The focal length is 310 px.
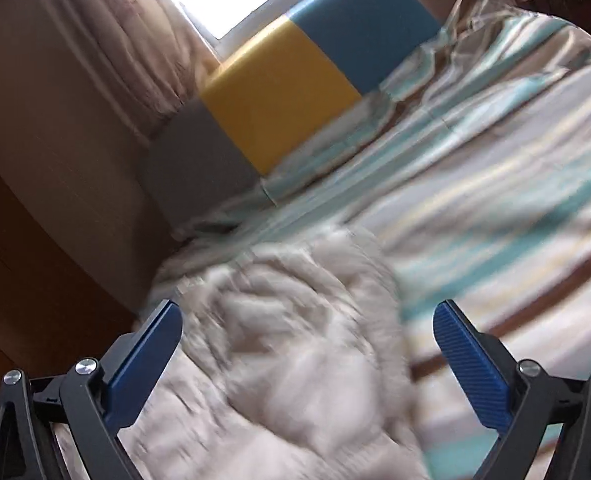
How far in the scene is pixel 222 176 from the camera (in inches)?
36.54

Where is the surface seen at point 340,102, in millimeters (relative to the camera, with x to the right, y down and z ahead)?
(127, -392, 815)

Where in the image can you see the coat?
(296, 364)

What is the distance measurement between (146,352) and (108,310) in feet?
6.04

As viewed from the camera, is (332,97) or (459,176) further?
(332,97)

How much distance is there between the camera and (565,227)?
6.39 inches

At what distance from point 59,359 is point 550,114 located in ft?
6.05

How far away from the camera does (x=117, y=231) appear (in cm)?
138.9

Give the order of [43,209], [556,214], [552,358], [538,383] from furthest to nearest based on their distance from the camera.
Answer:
1. [43,209]
2. [556,214]
3. [552,358]
4. [538,383]

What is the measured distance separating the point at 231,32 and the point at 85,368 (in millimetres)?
1273

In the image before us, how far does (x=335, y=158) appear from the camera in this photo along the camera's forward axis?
795mm

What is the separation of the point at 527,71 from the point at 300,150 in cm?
63.1

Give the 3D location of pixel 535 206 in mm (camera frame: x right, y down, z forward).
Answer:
(194, -23, 193)

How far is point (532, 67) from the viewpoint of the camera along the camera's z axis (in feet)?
1.24

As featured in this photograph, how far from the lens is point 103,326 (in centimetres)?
145.6

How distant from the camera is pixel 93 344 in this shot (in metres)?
1.33

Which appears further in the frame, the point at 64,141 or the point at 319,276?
the point at 64,141

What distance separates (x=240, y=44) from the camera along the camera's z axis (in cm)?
100.9
